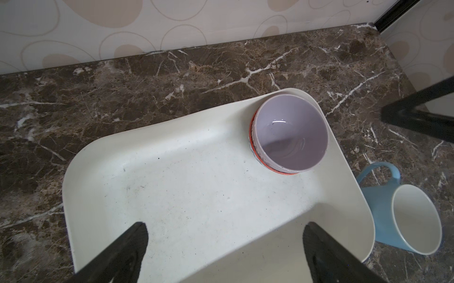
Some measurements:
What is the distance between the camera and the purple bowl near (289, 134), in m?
Approx. 0.28 m
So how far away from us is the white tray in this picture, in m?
Approx. 0.26 m
